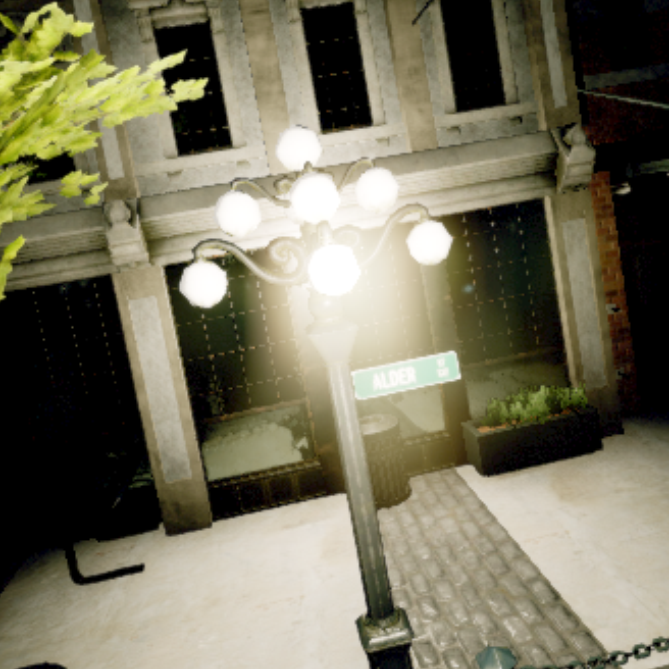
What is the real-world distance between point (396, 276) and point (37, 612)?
495cm

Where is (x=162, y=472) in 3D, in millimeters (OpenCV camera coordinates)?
(-1901, 1475, 7426)

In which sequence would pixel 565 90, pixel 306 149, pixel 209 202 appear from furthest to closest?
pixel 565 90 > pixel 209 202 > pixel 306 149

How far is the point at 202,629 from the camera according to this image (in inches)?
226

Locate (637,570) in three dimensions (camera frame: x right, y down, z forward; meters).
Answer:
(2.43, 1.85, 5.41)

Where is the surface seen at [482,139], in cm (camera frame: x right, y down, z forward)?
(174, -231, 744)

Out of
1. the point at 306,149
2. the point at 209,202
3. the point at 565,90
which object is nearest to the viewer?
the point at 306,149

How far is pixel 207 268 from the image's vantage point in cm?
341

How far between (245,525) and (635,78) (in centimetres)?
703

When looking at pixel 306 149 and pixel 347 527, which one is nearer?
pixel 306 149

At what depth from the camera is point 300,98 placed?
280 inches

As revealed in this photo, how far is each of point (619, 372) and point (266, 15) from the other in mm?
6085

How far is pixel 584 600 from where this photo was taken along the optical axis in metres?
5.17

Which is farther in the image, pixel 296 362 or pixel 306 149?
pixel 296 362

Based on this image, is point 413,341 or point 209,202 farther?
point 413,341

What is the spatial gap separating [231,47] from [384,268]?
3.00 m

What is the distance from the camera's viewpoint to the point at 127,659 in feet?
18.1

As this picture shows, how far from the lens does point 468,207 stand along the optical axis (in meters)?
7.32

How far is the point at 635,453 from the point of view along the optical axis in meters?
7.44

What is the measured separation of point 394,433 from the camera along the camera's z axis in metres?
7.11

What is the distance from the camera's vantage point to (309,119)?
7.14 m

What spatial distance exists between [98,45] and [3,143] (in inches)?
183

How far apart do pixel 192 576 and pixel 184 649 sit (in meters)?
1.14
